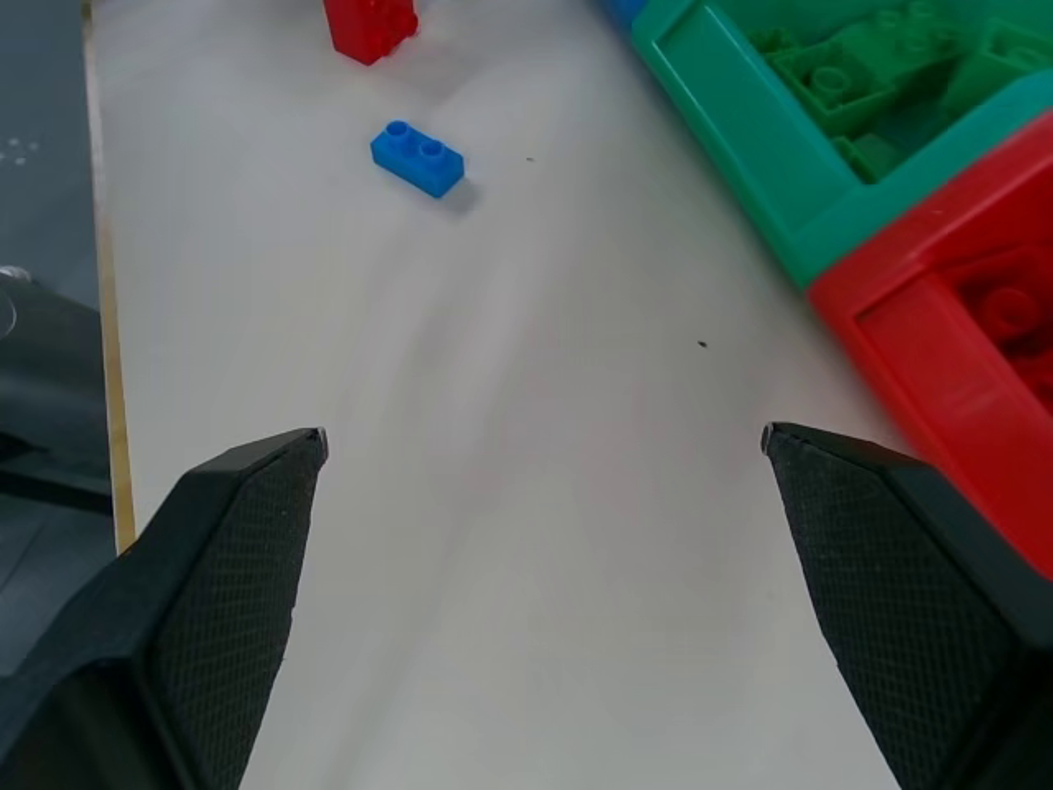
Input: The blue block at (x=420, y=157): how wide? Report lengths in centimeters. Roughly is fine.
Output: 2 cm.
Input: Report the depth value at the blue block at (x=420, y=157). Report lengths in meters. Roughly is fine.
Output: 0.23 m.
